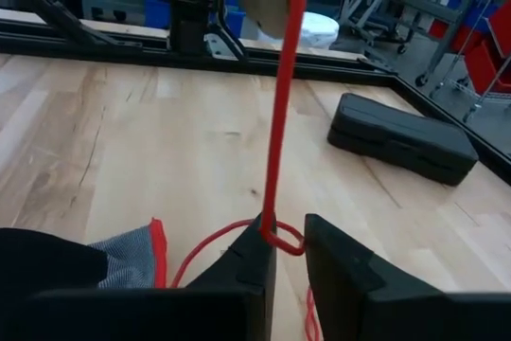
The real-world length of the dark case at pixel (411, 141) comes to approximately fifteen centimetres.
